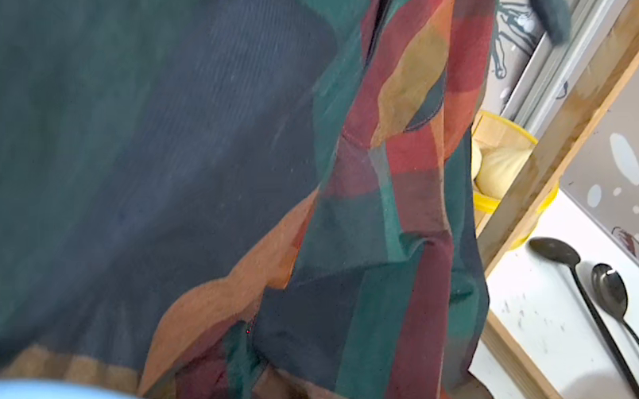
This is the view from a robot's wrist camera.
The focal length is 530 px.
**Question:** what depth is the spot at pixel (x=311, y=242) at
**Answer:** 35.1 cm, roughly.

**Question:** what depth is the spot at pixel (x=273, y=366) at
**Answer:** Depth: 39.0 cm.

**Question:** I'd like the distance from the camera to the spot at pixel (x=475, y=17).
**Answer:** Looks like 38.0 cm.

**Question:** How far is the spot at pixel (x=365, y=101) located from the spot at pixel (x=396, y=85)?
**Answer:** They're about 3.4 cm apart.

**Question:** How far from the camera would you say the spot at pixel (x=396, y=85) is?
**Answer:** 36.7 cm.

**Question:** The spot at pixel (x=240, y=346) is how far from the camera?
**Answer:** The depth is 35.2 cm.

